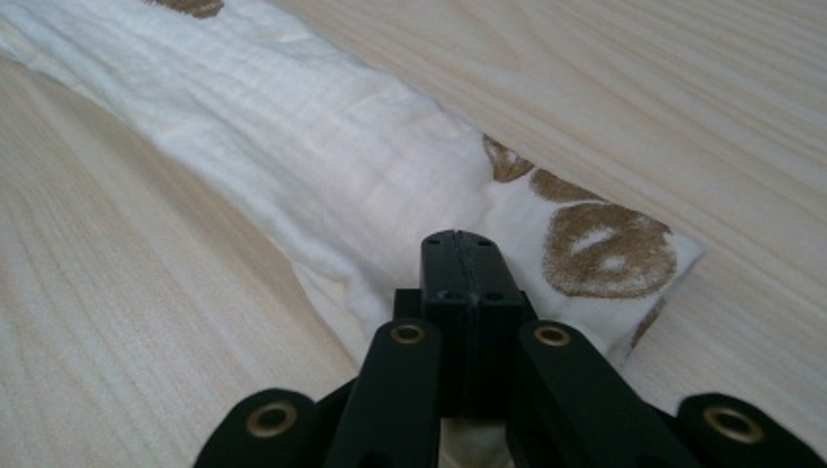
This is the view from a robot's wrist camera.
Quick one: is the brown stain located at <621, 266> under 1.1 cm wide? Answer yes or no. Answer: no
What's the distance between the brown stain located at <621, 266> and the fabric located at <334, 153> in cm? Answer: 7.7 cm
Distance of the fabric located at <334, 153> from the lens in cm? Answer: 11.8 cm
